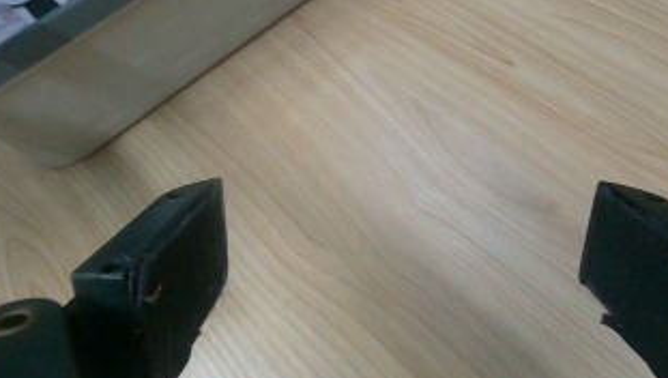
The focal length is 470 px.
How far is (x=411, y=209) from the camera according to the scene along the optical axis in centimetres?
23.9

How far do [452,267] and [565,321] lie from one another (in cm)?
5.4

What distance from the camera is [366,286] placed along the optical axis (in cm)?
22.5

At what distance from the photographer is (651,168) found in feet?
0.733

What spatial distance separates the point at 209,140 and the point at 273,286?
104 mm

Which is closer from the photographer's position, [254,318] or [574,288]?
[574,288]

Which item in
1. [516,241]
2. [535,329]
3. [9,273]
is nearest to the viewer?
[535,329]

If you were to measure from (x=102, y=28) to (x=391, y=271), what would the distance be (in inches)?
7.57

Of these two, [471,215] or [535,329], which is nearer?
[535,329]

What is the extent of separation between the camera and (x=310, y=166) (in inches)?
10.39

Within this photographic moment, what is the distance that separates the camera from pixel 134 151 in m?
0.294

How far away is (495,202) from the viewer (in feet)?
0.760

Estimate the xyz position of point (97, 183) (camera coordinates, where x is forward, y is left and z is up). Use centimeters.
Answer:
(28.7, 14.1, 0.3)

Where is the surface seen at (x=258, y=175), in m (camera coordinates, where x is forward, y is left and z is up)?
(0.268, 0.042, 0.008)

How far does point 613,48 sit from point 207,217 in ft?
0.883

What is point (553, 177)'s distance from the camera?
9.13 inches

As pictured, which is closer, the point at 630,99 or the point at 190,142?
the point at 630,99

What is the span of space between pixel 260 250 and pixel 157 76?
0.423 feet

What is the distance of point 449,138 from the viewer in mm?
255

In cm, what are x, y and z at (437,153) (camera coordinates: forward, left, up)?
(25.1, -5.6, 1.9)

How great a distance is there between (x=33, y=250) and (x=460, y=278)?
23.7cm

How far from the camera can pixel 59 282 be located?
0.851ft

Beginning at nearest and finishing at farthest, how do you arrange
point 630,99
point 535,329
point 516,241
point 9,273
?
1. point 535,329
2. point 516,241
3. point 630,99
4. point 9,273
